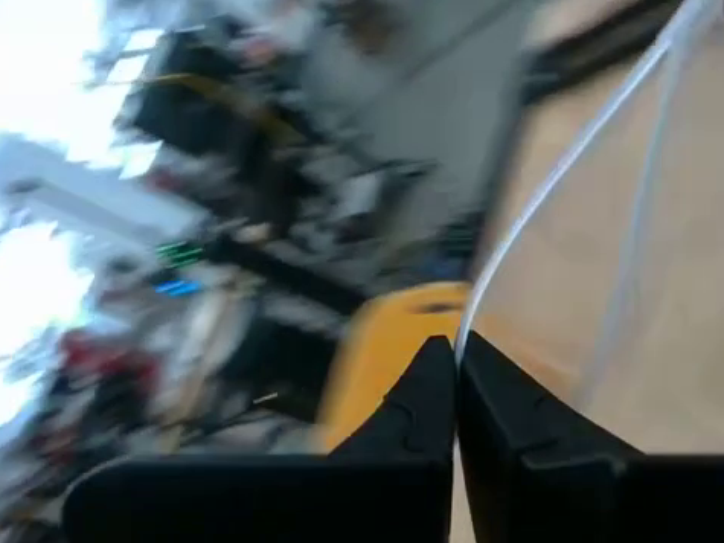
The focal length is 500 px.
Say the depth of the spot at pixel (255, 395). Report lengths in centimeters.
Around 288.6 cm.
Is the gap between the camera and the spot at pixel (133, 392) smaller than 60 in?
No.
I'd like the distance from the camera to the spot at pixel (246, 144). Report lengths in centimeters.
It's 278.8 cm away.
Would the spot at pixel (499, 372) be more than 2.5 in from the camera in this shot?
Yes.
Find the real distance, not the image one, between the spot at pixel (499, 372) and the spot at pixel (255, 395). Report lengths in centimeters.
295.8 cm
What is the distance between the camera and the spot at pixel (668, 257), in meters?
Somewhere near 0.376 m.
